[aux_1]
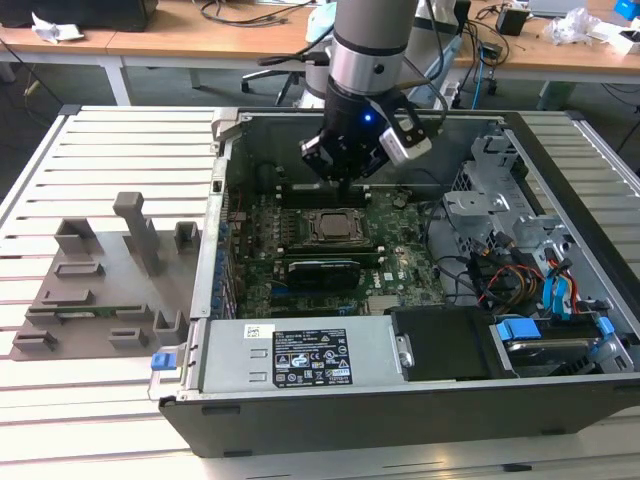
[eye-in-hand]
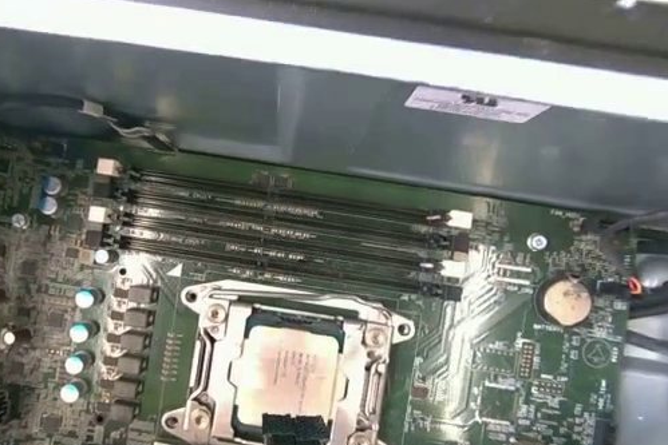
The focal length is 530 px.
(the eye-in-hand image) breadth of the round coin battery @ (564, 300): 23 millimeters.
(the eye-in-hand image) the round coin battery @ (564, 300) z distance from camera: 227 millimeters.
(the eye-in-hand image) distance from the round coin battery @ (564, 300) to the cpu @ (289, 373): 123 millimeters.
